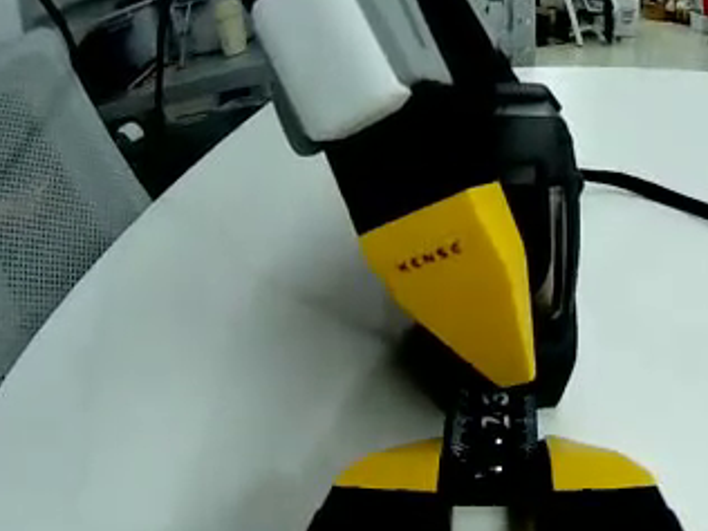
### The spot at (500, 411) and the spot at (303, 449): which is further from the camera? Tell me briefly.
I think the spot at (303, 449).

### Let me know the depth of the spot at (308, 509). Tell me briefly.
Looks like 126 millimeters.

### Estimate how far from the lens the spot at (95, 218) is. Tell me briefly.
It's about 302 millimeters away.

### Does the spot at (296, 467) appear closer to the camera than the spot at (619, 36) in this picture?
yes

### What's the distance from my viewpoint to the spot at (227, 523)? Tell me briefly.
That's 126 millimeters.

